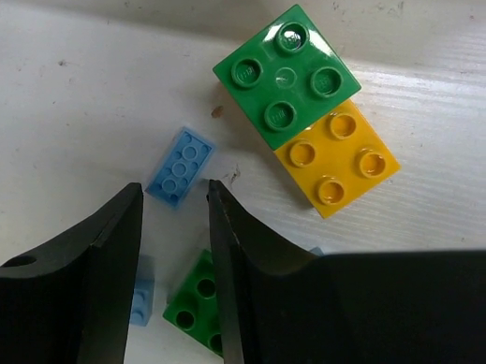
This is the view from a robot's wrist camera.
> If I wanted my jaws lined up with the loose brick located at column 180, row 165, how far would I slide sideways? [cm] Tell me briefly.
From here, 0.2 cm right.
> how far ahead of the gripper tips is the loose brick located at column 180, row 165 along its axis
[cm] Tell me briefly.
Roughly 1.0 cm ahead of the tips.
